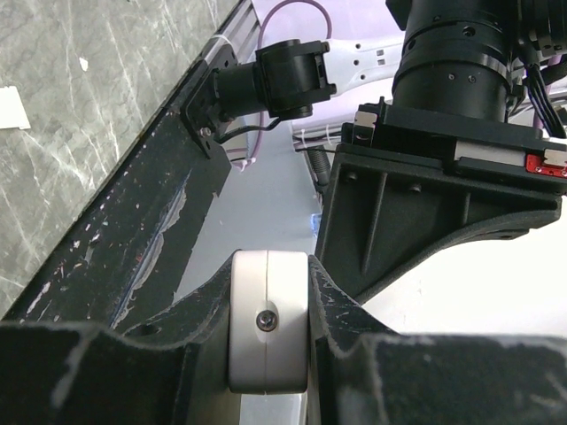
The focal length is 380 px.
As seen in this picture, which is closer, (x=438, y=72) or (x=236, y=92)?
(x=438, y=72)

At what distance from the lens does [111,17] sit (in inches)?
13.46

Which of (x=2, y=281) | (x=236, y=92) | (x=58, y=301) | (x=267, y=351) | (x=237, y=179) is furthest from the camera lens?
(x=237, y=179)

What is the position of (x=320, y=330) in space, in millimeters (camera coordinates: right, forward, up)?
(7, 76, -24)

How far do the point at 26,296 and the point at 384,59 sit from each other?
417 mm

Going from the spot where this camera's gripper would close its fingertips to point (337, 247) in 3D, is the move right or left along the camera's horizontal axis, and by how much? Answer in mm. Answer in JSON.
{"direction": "right", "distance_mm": 26}

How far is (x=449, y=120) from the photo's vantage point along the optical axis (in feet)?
0.519

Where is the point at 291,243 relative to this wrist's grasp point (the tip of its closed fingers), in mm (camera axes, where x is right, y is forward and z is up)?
(17, 593, -41)

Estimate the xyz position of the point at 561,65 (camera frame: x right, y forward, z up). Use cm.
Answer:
(15.2, 20.3, 8.1)

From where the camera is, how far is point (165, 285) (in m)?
0.358

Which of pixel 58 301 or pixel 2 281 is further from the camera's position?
pixel 58 301

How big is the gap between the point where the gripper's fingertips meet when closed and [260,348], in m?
0.063

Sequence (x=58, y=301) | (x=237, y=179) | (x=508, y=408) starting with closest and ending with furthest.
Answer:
(x=508, y=408) → (x=58, y=301) → (x=237, y=179)

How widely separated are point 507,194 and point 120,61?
0.332 meters

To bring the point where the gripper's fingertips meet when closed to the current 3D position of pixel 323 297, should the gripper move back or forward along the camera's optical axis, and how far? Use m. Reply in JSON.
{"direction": "back", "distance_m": 0.054}

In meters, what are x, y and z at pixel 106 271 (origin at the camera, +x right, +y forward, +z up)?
(-0.137, 0.299, -0.046)

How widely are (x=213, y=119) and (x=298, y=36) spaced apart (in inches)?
13.46

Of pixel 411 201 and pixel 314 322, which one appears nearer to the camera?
pixel 314 322

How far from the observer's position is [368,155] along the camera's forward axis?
164 millimetres

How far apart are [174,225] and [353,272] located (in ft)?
0.845

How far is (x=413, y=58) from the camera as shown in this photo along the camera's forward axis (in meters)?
0.188

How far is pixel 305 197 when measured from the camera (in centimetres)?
88.0

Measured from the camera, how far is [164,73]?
41.0 cm

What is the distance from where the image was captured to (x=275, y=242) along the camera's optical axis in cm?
65.6

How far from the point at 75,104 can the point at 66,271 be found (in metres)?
0.126

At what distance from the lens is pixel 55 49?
0.923ft

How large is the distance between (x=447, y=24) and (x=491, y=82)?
0.036 meters
